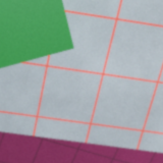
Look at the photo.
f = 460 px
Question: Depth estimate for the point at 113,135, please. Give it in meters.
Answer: Roughly 0.34 meters.

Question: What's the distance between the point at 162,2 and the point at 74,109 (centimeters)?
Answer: Straight line: 9 centimeters.

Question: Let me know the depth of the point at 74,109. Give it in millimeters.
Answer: The point at 74,109 sits about 328 millimeters away.

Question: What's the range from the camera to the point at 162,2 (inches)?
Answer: About 12 inches.

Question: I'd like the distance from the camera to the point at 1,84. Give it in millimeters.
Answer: About 313 millimeters from the camera.

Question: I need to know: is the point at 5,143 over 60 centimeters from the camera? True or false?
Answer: False.

